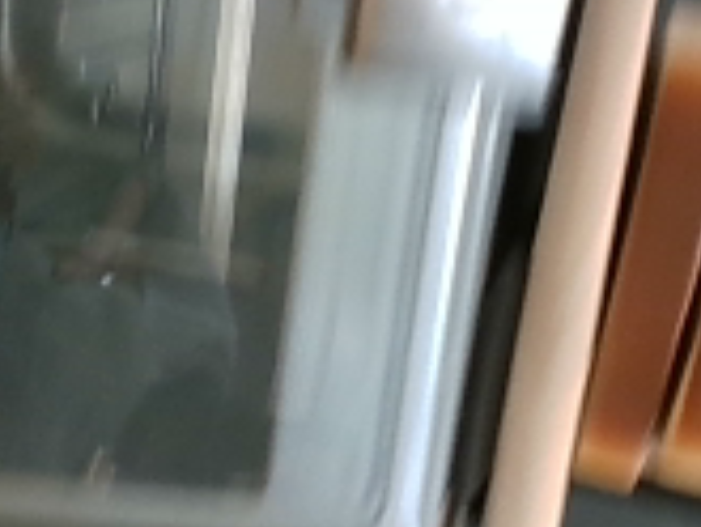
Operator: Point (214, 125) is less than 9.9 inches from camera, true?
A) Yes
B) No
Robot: B
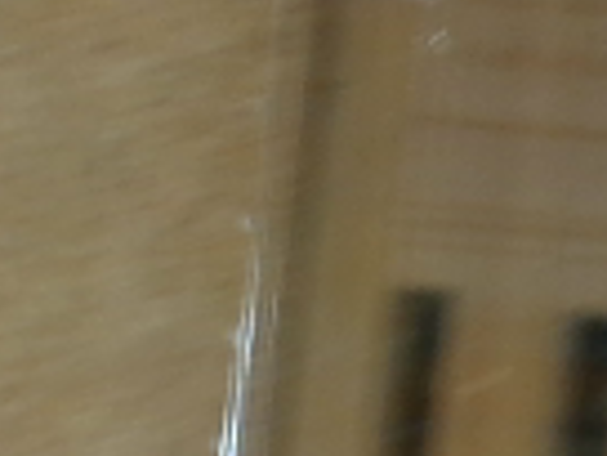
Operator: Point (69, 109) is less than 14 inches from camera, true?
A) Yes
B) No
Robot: A
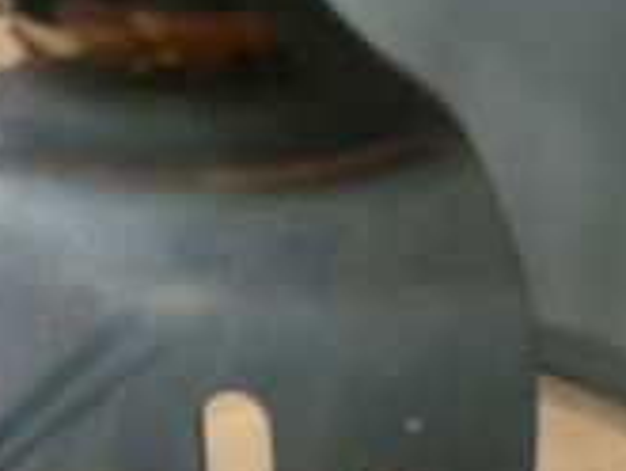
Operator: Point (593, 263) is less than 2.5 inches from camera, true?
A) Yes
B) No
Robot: B
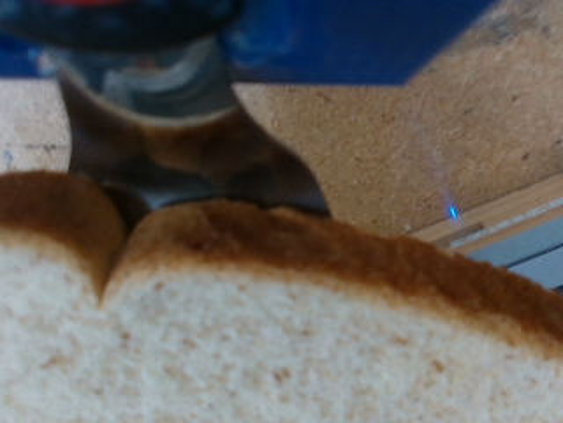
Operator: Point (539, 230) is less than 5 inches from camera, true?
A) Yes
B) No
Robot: B
